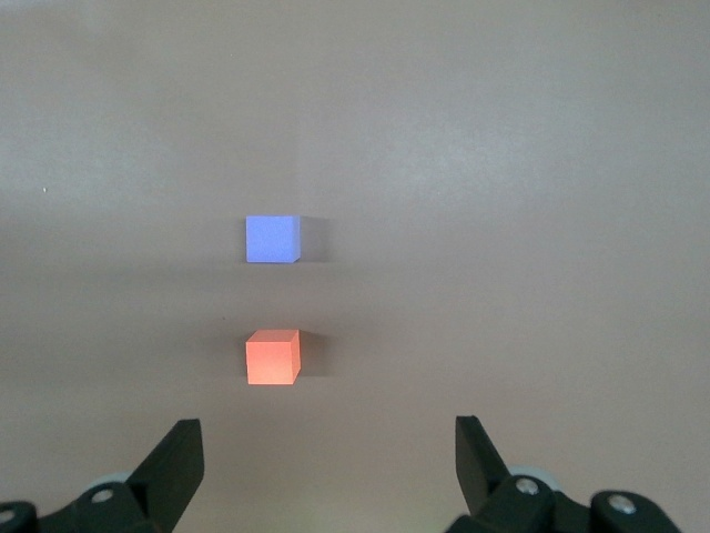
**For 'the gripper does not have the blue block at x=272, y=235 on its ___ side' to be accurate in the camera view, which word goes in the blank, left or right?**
right

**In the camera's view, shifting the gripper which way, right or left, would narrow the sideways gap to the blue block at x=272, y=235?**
left

